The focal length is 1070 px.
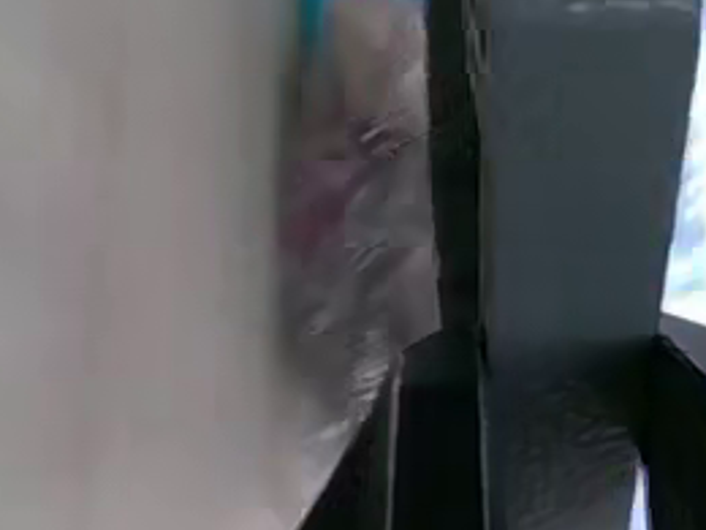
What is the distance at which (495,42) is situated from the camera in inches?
2.94

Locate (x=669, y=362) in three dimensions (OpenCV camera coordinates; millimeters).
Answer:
(26, 8, 86)

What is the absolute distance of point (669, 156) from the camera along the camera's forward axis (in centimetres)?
7.9

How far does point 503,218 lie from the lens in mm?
82

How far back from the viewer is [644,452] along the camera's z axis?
9.4 centimetres

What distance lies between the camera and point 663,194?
8.0 cm

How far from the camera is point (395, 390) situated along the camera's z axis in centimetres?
8.5

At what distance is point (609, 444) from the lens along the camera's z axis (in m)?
0.095

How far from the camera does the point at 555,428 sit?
0.094m

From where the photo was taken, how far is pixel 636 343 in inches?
3.46

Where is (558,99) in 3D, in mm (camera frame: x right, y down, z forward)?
(15, -12, 76)
